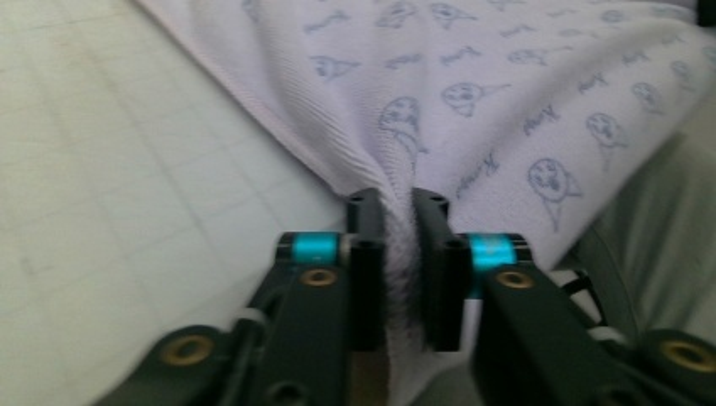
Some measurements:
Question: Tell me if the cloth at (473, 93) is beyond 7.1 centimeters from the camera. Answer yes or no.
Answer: yes

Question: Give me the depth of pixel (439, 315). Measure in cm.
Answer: 7.8 centimeters

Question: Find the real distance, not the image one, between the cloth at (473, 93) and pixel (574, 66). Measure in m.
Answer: 0.075 meters

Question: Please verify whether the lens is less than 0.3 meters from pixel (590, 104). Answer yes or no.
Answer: yes

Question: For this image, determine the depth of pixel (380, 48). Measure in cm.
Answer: 16.8 centimeters

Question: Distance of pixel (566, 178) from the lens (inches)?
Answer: 5.8 inches

